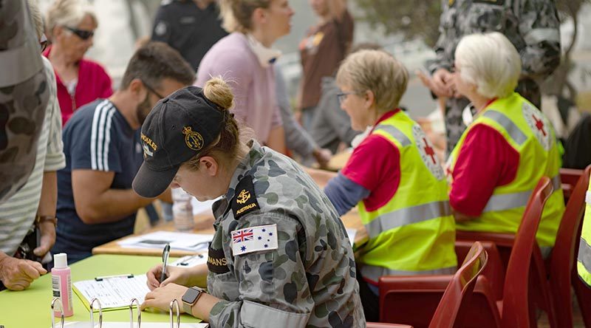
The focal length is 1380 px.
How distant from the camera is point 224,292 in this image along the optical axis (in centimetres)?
339

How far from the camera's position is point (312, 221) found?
10.3 feet

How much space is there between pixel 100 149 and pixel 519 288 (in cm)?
189

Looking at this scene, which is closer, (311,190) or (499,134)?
(311,190)

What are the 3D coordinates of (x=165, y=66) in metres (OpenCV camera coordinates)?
(-0.54, -0.41, 5.79)

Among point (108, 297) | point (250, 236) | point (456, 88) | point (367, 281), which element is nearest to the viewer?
point (250, 236)

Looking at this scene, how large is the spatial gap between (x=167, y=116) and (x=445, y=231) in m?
2.12

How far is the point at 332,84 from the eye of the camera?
32.1 feet

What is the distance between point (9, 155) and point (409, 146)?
348 cm

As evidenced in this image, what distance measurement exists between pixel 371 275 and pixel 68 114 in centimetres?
332

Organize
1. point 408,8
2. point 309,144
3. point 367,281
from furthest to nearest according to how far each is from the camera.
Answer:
point 408,8, point 309,144, point 367,281

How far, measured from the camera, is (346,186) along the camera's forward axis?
511 centimetres

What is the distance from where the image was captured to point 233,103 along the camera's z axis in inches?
134

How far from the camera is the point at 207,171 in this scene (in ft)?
11.0

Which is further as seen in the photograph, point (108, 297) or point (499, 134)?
point (499, 134)

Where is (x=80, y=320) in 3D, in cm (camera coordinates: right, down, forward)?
(-56, 41, 360)

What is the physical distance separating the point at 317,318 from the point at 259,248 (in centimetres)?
30

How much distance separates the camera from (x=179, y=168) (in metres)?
3.33

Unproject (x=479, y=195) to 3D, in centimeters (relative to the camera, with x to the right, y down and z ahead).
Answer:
(76, 13, 571)

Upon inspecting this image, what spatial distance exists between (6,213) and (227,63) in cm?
255

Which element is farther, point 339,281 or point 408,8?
point 408,8

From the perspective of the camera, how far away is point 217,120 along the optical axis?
3266mm

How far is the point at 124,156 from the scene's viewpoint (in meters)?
5.79
